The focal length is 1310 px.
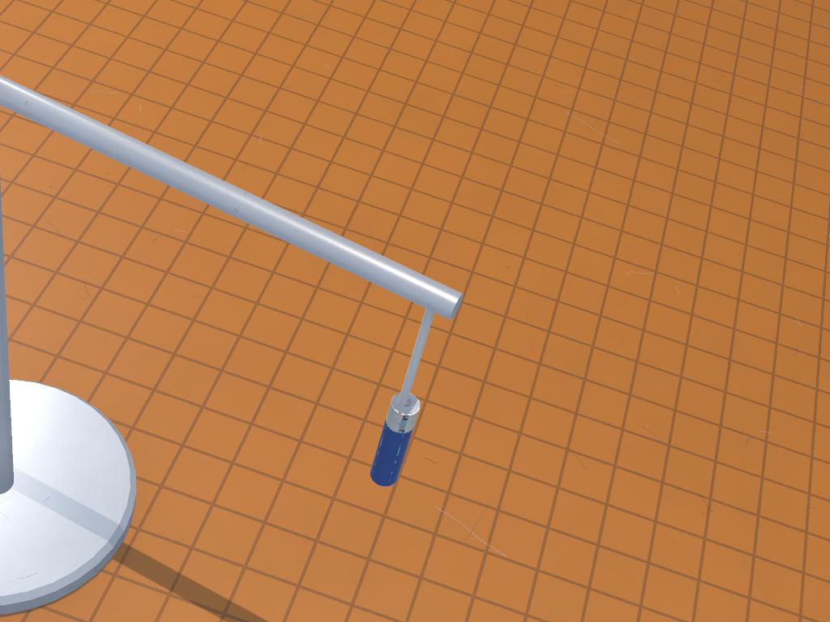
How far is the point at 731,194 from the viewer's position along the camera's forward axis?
90.8 cm

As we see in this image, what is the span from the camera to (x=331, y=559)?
0.649 meters

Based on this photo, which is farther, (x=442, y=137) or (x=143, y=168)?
(x=442, y=137)

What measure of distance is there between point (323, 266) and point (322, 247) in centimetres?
36.2

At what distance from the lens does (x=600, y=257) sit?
0.838m

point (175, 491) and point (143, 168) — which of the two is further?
point (175, 491)

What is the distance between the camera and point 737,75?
1.010 meters

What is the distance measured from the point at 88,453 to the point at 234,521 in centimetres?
7.9

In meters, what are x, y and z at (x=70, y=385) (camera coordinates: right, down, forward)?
(-0.181, 0.039, 0.689)

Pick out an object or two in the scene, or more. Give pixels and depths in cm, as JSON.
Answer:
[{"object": "battery", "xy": [394, 440], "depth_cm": 46.8}]

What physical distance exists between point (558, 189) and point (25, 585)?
17.45 inches

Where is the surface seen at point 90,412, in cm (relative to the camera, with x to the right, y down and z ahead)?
(-16.4, 5.1, 66.3)

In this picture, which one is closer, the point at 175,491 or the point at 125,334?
the point at 175,491

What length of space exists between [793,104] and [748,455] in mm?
359

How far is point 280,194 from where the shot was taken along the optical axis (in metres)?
0.819

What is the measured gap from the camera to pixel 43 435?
25.51 inches

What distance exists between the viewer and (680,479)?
0.727 meters

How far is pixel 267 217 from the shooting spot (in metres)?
0.426
